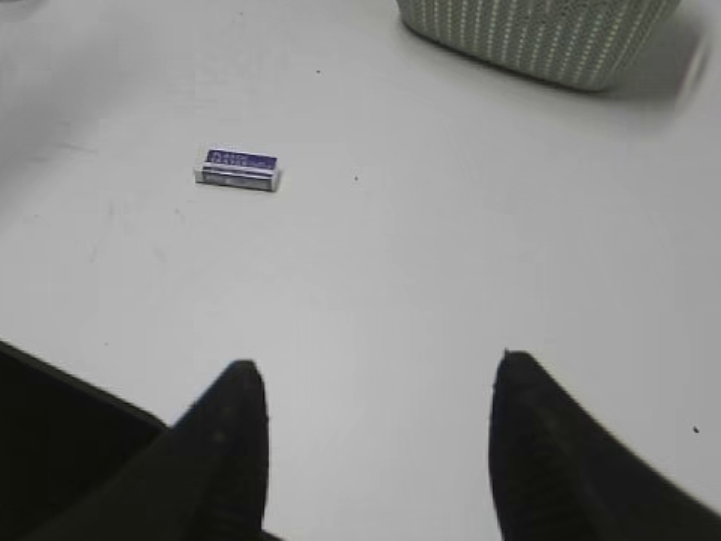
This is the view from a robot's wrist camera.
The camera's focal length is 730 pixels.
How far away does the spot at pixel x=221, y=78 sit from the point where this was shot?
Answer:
It's 51.2cm away.
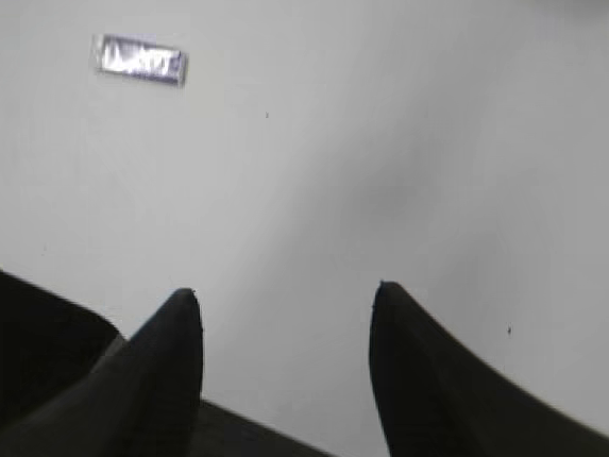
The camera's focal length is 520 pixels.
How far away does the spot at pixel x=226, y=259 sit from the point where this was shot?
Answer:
It's 32.8cm away.
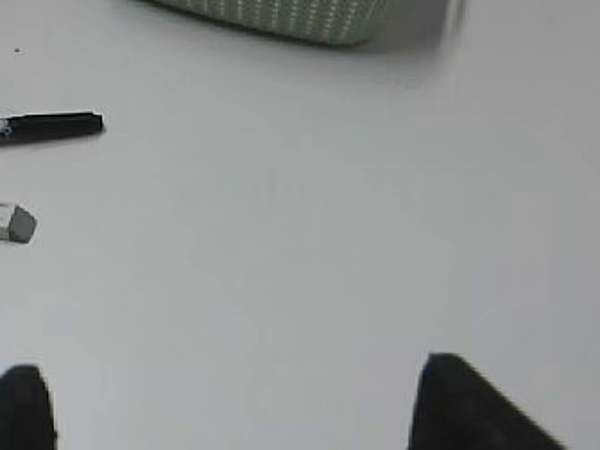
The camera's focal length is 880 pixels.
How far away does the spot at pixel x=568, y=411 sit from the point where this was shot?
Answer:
It's 39.4cm away.
